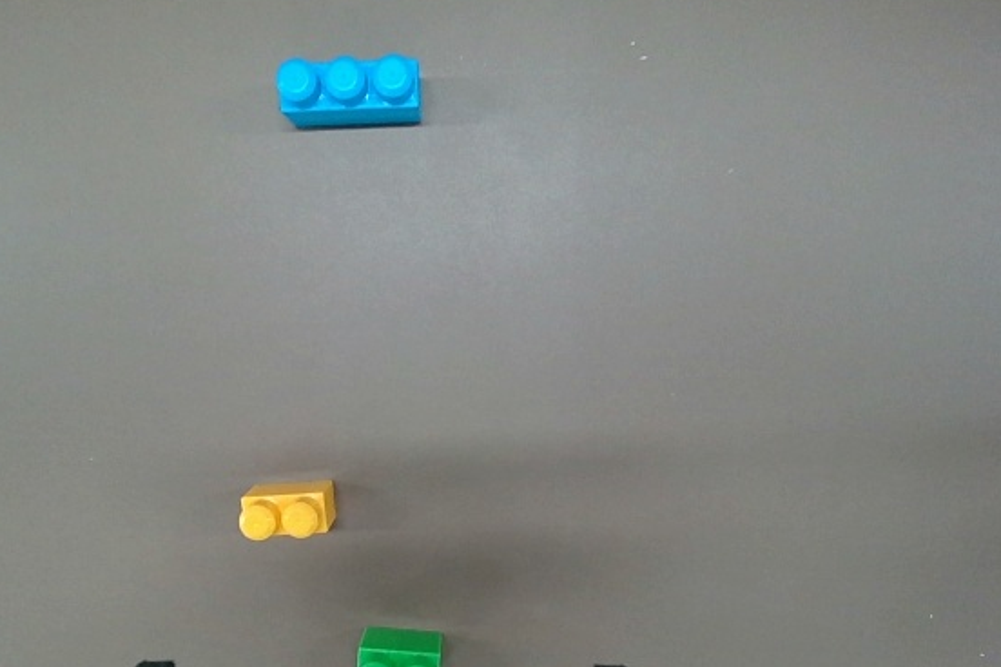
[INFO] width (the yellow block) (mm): 39
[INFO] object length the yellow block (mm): 68
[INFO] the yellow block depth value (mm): 517
